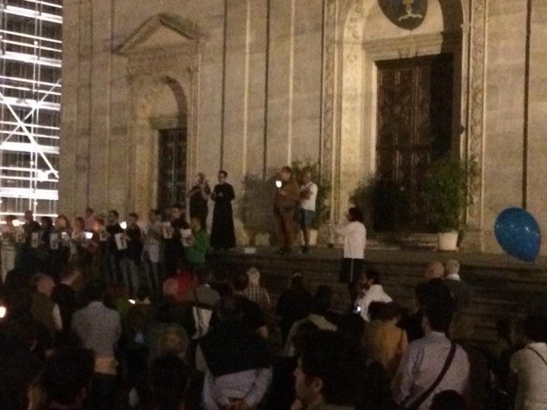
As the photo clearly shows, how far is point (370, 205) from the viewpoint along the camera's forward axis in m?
21.5

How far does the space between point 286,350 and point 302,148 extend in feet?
46.2

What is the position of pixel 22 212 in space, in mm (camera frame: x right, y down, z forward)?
(-8282, 255, 34957)

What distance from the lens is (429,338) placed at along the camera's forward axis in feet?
22.0

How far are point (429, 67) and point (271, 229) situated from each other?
4.69m

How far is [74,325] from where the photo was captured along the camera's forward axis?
9504mm

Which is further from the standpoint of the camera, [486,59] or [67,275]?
[486,59]

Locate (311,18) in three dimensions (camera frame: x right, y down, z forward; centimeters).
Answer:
(79, -388, 2201)

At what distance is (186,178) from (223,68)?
8.84 ft

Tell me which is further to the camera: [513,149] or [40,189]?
[40,189]

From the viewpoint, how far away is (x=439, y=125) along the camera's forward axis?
20914 millimetres

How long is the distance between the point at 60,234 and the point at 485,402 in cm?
1471

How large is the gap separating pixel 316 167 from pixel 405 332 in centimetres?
1354

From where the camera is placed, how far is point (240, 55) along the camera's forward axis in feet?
75.8

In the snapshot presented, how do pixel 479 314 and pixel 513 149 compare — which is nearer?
pixel 479 314

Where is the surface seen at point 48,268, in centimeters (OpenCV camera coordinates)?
(-440, 125, 2071)

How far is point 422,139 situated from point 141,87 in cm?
770

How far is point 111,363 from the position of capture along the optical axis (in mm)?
9120

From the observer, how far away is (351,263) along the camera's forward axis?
1522cm

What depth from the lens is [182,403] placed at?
519 cm

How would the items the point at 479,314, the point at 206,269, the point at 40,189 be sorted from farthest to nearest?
the point at 40,189
the point at 206,269
the point at 479,314

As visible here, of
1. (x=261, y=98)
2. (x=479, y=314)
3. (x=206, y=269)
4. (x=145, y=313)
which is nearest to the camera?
(x=145, y=313)

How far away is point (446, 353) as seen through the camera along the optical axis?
6.64 meters
